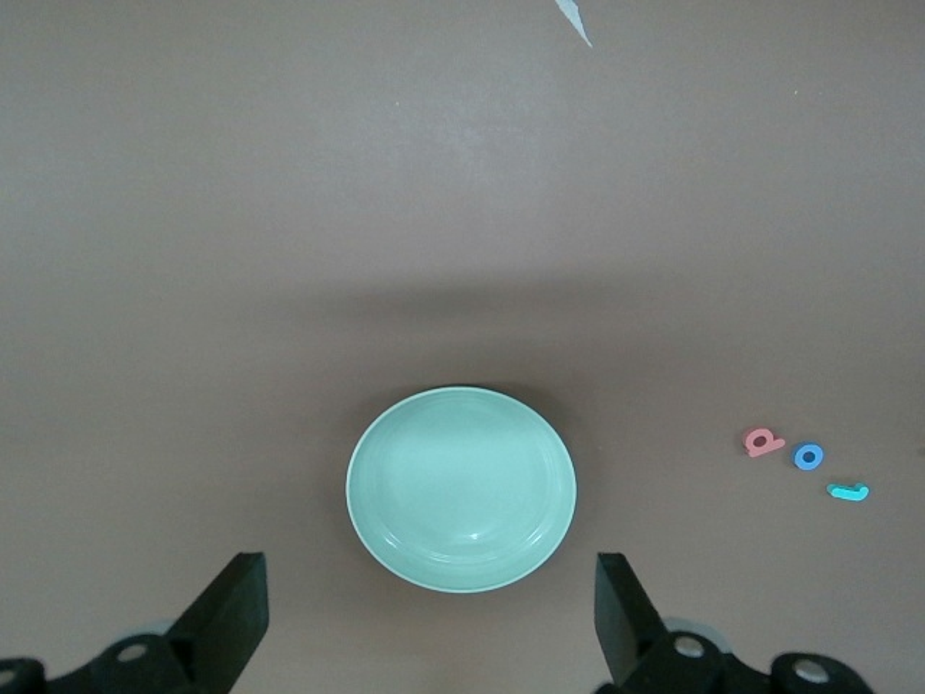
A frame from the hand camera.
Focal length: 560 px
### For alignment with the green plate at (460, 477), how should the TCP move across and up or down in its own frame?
Right: 0.1 in, then down: 3.1 in

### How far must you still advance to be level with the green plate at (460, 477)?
Around 13.1 in

